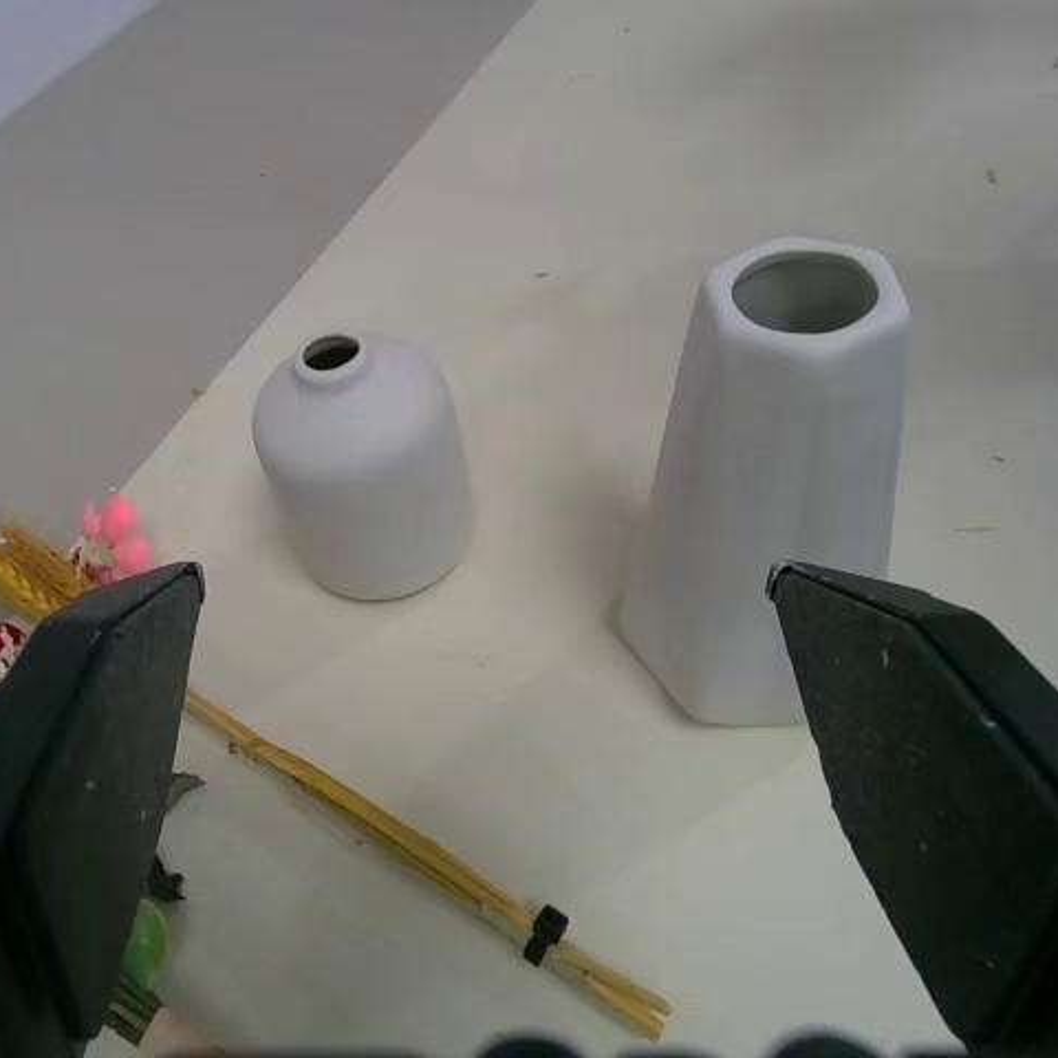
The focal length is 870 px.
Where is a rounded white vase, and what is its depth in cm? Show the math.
Location: (360, 450)
Endpoints: (275, 491), (459, 438)
Size in pixels = sqrt((459 - 275)**2 + (491 - 438)**2) = 191 px
Physical size ~ 6.8 cm
Distance from the camera = focal length * physical size / size in pixels = 870 * 6.8 / 191 = 31.0 cm
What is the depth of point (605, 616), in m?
0.33
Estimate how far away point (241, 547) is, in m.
0.38
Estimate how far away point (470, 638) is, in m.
0.33
